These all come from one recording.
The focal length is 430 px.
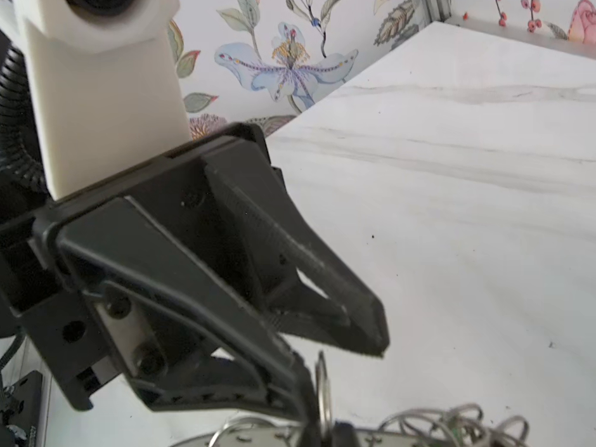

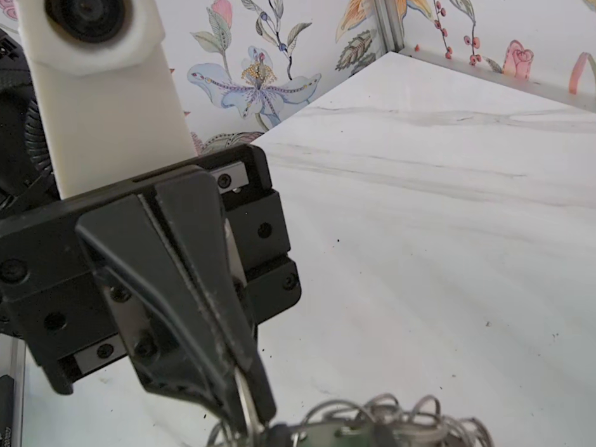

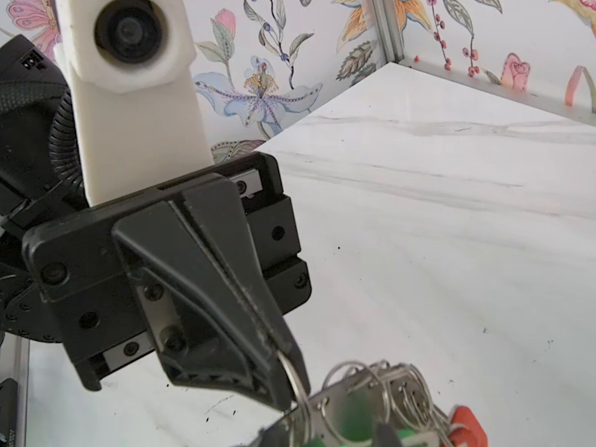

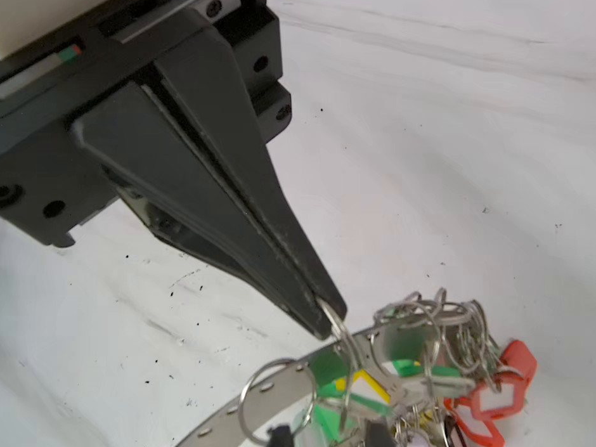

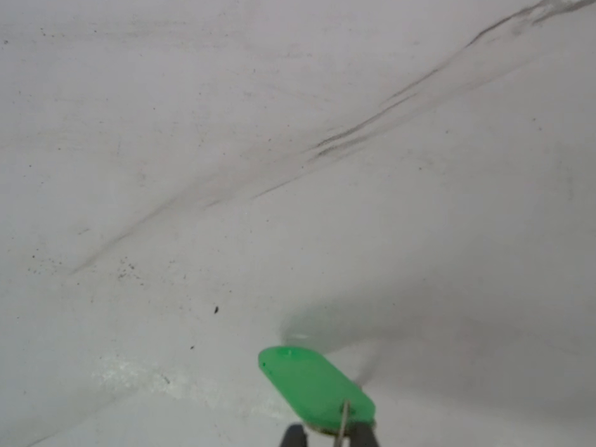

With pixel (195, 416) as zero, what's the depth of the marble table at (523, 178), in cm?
-2.3
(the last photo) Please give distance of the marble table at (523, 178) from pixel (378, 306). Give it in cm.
6.1
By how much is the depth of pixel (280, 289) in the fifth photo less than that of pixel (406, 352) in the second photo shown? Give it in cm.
21.3
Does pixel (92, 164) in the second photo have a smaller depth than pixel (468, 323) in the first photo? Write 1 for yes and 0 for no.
1
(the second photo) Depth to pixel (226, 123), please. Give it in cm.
75.8
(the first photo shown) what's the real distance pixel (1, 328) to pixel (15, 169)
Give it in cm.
9.5
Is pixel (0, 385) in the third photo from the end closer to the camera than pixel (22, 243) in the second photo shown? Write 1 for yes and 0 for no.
0
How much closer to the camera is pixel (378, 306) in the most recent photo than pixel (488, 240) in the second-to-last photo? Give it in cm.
16.2
